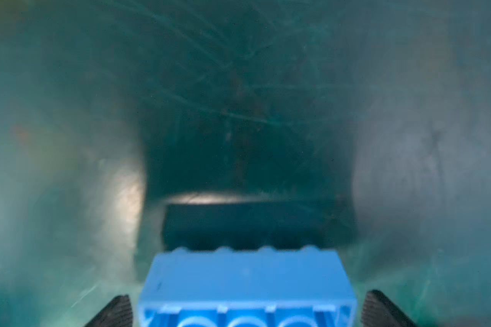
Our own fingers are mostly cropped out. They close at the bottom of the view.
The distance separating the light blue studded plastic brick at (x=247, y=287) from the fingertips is 22 mm.
